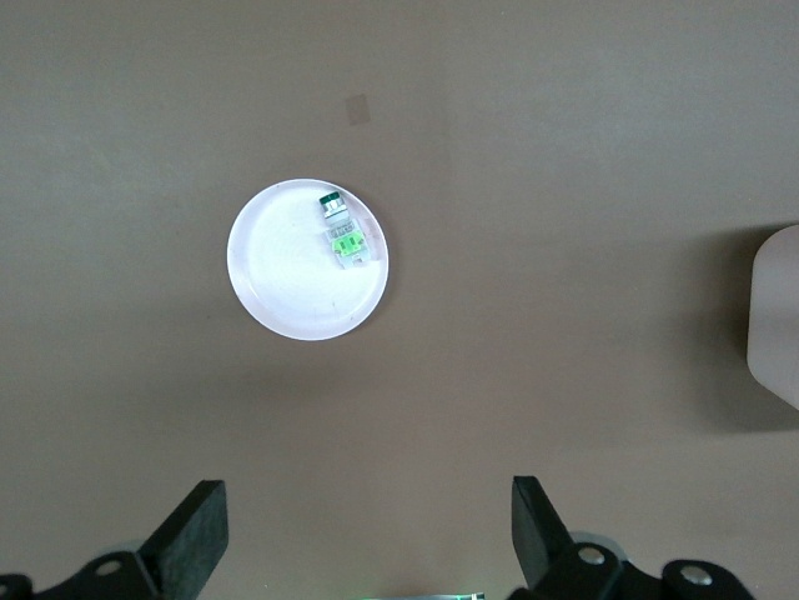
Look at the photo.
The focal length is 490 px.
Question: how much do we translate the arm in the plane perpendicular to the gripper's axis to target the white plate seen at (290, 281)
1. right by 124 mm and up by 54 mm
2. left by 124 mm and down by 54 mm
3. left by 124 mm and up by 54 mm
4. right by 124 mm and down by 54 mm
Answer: 3

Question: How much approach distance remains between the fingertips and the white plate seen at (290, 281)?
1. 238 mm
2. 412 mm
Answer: 2

